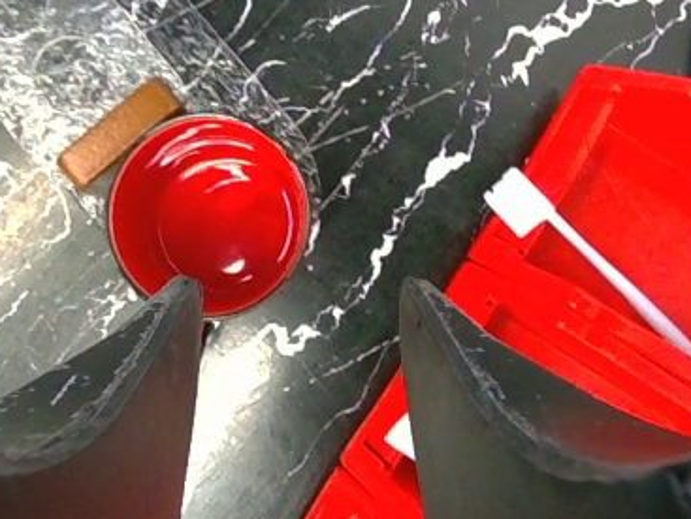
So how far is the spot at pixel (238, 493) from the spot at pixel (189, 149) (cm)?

19.1cm

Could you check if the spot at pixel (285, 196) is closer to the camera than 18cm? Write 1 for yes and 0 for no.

0

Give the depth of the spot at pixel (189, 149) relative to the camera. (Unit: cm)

32.4cm

